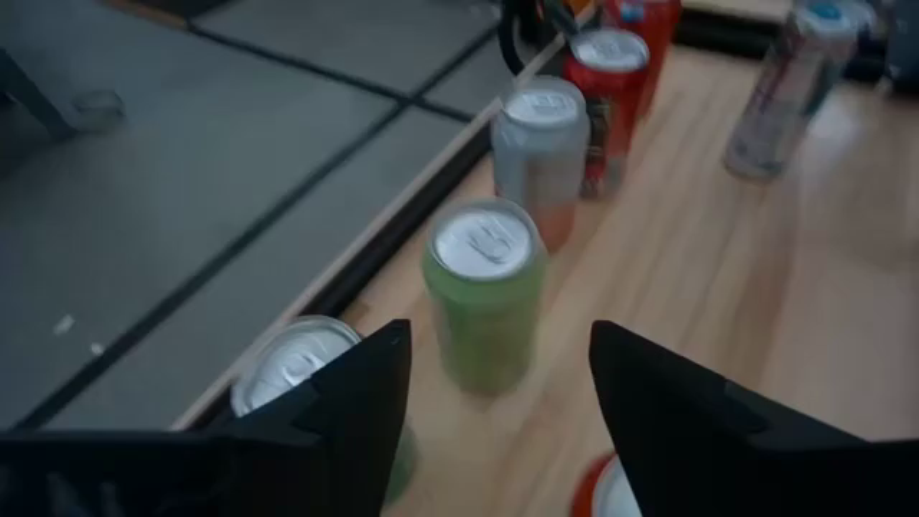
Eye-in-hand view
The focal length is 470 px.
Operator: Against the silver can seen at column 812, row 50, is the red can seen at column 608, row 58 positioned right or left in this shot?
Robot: left
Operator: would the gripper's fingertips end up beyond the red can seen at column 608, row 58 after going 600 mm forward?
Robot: yes
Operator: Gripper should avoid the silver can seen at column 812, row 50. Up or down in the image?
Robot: down
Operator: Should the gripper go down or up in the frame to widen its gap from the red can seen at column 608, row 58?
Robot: down
